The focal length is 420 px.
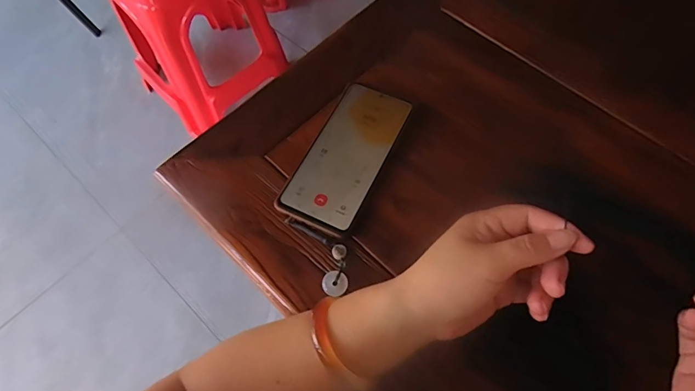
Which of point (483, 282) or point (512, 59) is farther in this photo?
point (512, 59)

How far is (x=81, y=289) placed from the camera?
1133 mm

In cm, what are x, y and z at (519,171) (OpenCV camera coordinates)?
(16.5, -2.3, 40.2)

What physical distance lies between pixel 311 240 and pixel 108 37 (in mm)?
1502

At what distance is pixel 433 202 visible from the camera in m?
0.39

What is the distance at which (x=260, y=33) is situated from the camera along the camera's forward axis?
116.7cm

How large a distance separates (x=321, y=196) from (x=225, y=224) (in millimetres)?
92

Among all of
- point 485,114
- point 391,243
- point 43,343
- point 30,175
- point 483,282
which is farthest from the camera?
point 30,175

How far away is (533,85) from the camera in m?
0.43

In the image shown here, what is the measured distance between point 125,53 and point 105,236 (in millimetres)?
711

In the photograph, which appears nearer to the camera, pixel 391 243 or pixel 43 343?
pixel 391 243

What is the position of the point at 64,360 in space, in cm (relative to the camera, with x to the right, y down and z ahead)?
(-72.6, 42.3, 108.0)

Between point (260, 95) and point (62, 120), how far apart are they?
4.088 feet

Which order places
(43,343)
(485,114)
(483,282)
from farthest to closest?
(43,343) > (485,114) > (483,282)

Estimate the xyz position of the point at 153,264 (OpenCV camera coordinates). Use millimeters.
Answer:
(-521, 185, 1132)

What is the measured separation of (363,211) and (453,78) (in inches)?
7.41

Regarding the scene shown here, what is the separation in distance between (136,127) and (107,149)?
0.11 meters

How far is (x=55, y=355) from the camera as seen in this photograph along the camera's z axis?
3.558 ft

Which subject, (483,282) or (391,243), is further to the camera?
(391,243)

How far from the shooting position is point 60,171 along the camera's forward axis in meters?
1.28

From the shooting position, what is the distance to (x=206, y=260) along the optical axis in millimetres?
1087

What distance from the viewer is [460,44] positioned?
18.83 inches

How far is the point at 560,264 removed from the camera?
25.7 cm
